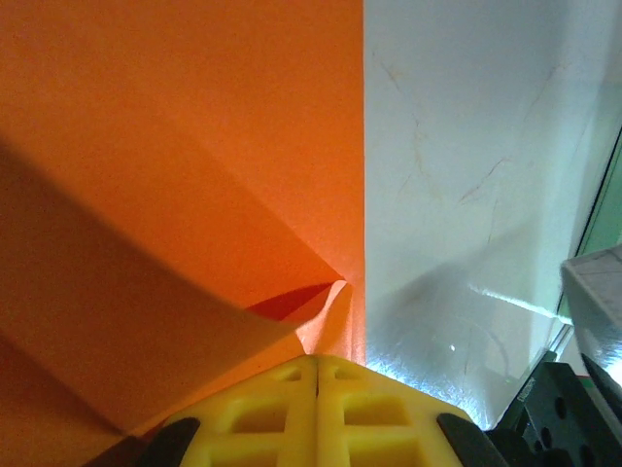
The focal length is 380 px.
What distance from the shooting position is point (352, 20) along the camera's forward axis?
0.070 m

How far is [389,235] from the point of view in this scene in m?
0.103

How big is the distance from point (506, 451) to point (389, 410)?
2.60 inches

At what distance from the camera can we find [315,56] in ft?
0.217

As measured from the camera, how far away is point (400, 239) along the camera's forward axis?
10.8cm

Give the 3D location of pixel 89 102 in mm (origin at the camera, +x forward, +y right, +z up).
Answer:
(44, -26, 15)

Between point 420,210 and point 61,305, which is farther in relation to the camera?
point 420,210

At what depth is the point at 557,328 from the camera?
45.0cm

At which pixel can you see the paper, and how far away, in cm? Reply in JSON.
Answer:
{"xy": [195, 146], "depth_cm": 5.5}

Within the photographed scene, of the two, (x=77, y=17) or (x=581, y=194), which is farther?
(x=581, y=194)

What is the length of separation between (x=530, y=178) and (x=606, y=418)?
11.0cm

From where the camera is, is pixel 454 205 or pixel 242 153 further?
pixel 454 205

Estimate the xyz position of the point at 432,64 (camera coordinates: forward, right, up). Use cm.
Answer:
(9.4, 3.0, 4.2)

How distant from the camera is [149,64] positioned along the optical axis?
0.047m

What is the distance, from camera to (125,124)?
0.047 metres

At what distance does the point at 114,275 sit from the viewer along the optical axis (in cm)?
5.3

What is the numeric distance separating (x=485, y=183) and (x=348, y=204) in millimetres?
82

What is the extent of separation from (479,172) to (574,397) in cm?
7.9
